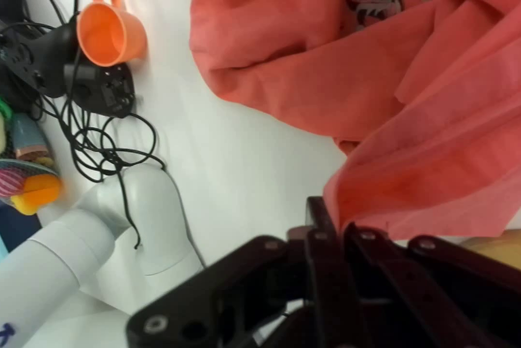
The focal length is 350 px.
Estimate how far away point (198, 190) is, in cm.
43.3
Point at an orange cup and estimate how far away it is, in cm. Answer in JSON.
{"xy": [112, 39], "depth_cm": 37.0}
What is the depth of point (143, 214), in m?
0.427
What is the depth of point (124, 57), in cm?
35.4
